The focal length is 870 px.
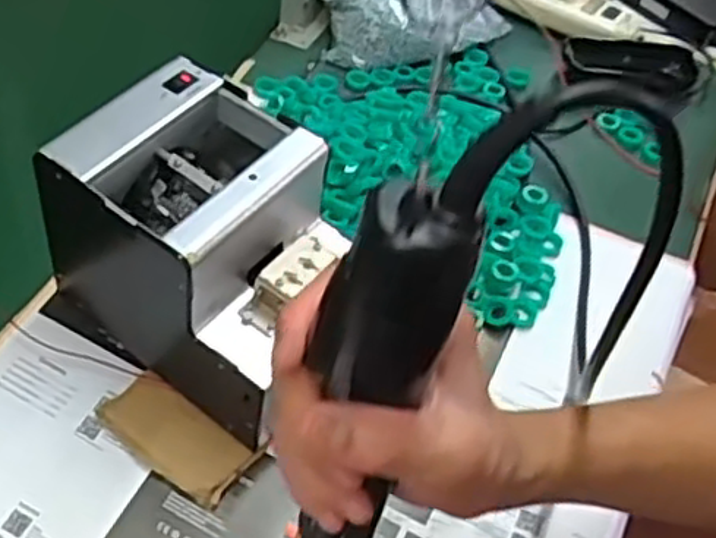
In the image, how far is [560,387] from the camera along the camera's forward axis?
62.8 cm

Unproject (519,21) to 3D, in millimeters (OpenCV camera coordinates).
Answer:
(148, -239, 873)

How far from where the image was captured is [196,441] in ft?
1.778

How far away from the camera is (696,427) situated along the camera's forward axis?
17.53 inches

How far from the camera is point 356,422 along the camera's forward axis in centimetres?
30.4

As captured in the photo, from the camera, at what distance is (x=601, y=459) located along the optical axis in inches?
16.21

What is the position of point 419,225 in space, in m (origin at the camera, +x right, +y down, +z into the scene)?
(0.017, -0.013, 0.268)

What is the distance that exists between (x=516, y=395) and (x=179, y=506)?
0.242 meters

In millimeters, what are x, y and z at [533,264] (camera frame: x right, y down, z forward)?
(125, -4, 682)

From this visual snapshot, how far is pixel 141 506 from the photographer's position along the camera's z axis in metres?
0.516

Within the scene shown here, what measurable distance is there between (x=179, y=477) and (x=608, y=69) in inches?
21.88

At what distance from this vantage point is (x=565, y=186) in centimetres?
75.2

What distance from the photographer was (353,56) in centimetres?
80.5

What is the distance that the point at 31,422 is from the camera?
1.761ft
